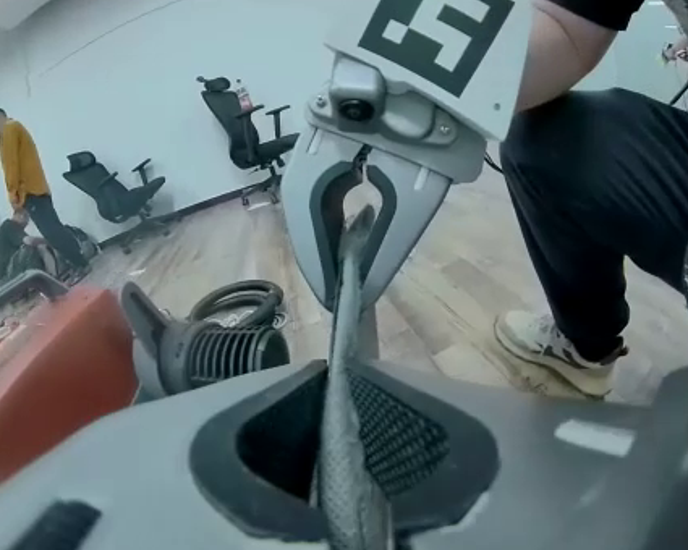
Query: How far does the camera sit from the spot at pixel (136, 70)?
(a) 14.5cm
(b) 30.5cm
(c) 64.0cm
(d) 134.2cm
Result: (d) 134.2cm
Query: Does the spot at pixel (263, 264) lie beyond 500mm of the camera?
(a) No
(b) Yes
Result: (b) Yes
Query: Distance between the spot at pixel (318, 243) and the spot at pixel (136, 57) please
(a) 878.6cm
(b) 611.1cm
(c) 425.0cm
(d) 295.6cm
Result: (d) 295.6cm
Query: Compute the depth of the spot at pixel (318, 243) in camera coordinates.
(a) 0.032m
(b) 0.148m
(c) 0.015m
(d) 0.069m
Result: (b) 0.148m
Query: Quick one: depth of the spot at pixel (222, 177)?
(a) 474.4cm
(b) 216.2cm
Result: (b) 216.2cm
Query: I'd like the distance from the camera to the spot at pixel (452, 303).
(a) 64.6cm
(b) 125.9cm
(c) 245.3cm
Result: (a) 64.6cm
